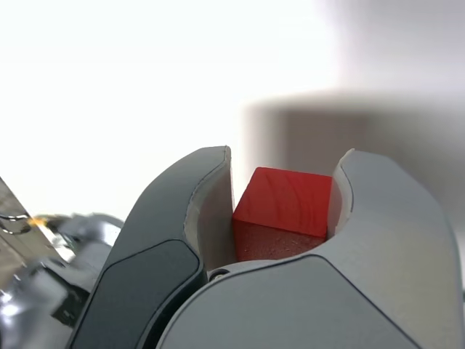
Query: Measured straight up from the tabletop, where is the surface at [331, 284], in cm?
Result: 13.9
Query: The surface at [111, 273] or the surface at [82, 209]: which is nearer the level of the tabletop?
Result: surface at [82, 209]
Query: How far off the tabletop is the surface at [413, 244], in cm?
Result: 12.4
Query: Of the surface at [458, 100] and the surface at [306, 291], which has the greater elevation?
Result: surface at [306, 291]
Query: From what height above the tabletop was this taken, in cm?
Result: 17.4
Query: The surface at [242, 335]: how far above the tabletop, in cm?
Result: 15.3
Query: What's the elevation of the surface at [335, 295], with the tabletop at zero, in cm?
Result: 14.1
